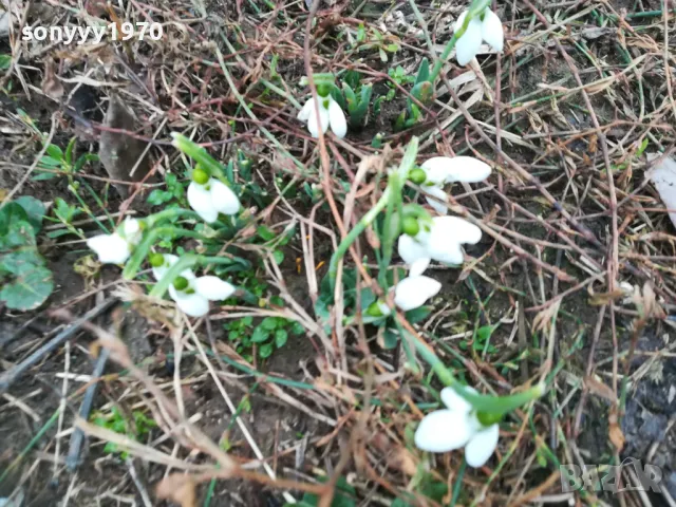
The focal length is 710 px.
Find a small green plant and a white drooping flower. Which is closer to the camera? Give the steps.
Small green plant: at (261, 335), depth: about 34.4 cm
White drooping flower: at (457, 430), depth: about 28.3 cm
Depths: 28.3 < 34.4
Answer: white drooping flower
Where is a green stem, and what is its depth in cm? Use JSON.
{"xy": [473, 397], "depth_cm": 26.4}
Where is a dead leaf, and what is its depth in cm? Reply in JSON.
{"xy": [121, 147], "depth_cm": 38.2}
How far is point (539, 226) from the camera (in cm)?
38.4
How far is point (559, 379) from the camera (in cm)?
34.2
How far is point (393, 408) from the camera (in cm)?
31.9
